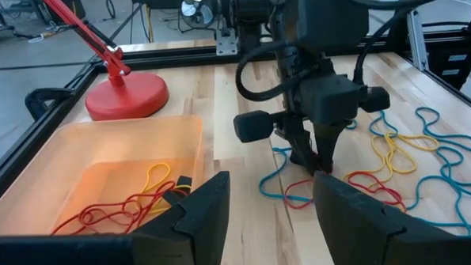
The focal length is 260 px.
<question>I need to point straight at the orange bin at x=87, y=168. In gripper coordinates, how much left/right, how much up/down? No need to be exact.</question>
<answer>Left: 9 inches, then down: 4 inches.</answer>
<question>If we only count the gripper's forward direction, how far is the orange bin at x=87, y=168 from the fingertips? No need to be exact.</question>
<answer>9 inches.</answer>
